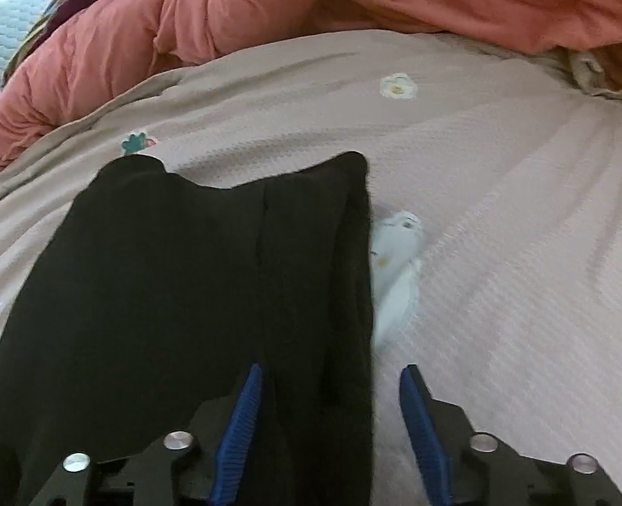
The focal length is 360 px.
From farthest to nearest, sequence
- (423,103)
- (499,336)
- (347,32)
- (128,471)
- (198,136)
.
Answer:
(347,32), (198,136), (423,103), (499,336), (128,471)

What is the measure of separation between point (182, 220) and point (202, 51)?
12.20 inches

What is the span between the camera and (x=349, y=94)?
30.9 centimetres

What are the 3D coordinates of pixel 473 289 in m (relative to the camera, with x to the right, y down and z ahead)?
(0.078, 0.017, 0.159)

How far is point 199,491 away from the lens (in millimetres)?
59

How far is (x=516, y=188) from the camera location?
0.193 m

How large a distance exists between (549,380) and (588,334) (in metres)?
0.033

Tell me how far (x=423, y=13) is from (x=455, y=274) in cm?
33.2

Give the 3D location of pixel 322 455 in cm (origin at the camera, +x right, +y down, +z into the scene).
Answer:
(0.3, 7.0, 11.0)

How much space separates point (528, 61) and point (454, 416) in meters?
0.390

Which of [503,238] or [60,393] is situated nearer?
[60,393]

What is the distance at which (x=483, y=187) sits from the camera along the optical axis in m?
0.200

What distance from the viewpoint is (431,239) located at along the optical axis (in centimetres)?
18.6

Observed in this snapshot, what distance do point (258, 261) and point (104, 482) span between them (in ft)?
0.350

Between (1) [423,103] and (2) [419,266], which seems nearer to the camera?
(2) [419,266]

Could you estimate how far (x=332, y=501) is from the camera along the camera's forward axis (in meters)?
0.099

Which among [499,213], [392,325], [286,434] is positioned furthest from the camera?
[499,213]

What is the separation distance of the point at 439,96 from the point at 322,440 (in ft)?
0.946

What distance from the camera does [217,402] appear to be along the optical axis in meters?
0.091

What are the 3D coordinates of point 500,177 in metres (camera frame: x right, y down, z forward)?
(0.120, -0.051, 0.202)

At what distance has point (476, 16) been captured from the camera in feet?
0.968

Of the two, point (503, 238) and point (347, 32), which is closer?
point (503, 238)

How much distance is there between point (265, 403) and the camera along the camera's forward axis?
0.371 ft
